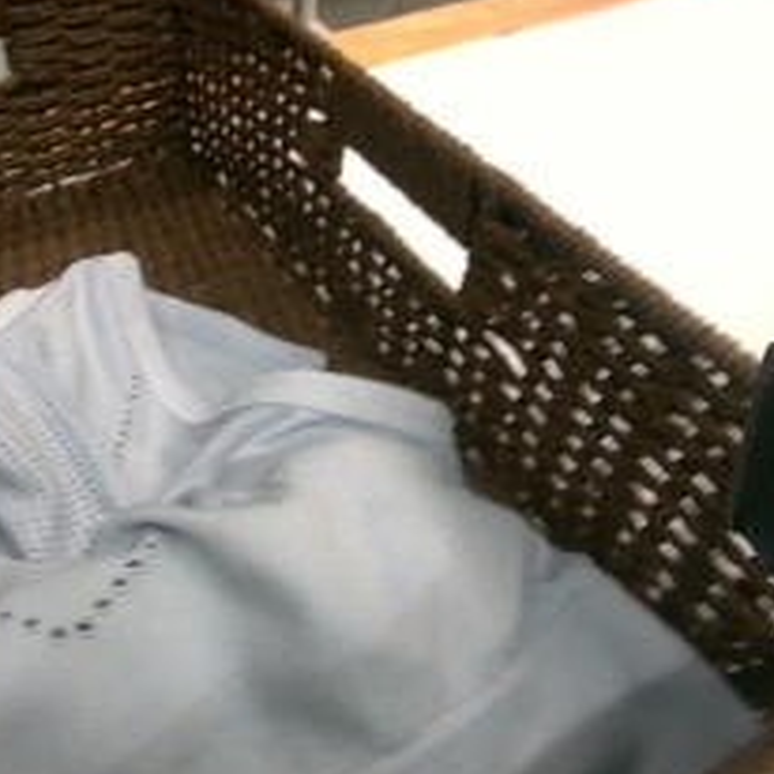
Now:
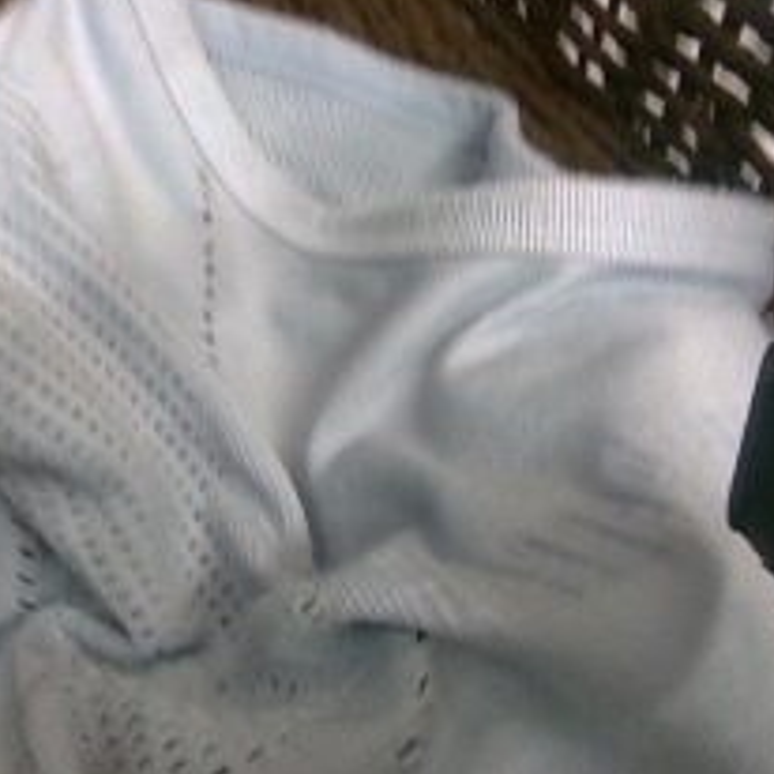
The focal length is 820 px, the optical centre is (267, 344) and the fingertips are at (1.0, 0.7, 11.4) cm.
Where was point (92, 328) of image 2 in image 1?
[48, 426]
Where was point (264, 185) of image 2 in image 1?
[173, 390]
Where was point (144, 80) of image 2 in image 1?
[112, 327]
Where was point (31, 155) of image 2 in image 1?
[38, 344]
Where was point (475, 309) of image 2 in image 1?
[249, 432]
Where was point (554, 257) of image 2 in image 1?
[292, 406]
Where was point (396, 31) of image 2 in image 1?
[277, 322]
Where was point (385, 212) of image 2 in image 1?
[226, 398]
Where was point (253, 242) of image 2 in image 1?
[160, 419]
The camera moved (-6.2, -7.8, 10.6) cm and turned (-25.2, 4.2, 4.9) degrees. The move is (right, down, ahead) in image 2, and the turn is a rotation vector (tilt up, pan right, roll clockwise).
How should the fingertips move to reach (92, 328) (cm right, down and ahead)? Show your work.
In image 1: (48, 426)
Lens distortion: small
Without the rotation = (48, 426) rotated by (25.2, -4.2, -4.9) degrees = (-39, 75)
Disparity in y = 75 - 328 = -253 px
Pixels from centre = 75 - 344 = -269 px
Depth = (focal length × move down - pixels from centre × move ahead) / disparity = (820 × (-7.8) - (-269) × 10.6) / (-253) = (-6396 - (-2851.4)) / (-253) = -3544.6 / (-253) = 14.0 cm
Right of the camera = (x - centre x) × depth / focal length = (92 - 267) × 14.0 / 820 = -3.0 cm
Down from the camera = (y - centre y) × depth / focal length = (328 - 344) × 14.0 / 820 = -0.3 cm
Offset = (right, down, depth) - fingertips = (-3.0, -0.3, 14.0) - (1.0, 0.7, 11.4) = (-4.0, -1.0, 2.6) cm
Between the fingers? no
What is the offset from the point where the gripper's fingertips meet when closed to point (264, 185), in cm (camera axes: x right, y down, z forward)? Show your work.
In image 1: (173, 390)
Lens distortion: small
Without the rotation = (173, 390) rotated by (25.2, -4.2, -4.9) degrees = (89, 23)
Disparity in x = 89 - 264 = -175 px
Pixels from centre = 89 - 267 = -178 px
Depth = (focal length × move right - pixels from centre × move ahead) / disparity = (820 × (-6.2) - (-178) × 10.6) / (-175) = (-5084 - (-1886.8)) / (-175) = -3197.2 / (-175) = 18.3 cm
Right of the camera = (x - centre x) × depth / focal length = (264 - 267) × 18.3 / 820 = -0.1 cm
Down from the camera = (y - centre y) × depth / focal length = (185 - 344) × 18.3 / 820 = -3.5 cm
Offset = (right, down, depth) - fingertips = (-0.1, -3.5, 18.3) - (1.0, 0.7, 11.4) = (-1.1, -4.2, 6.9) cm
Between the fingers? no
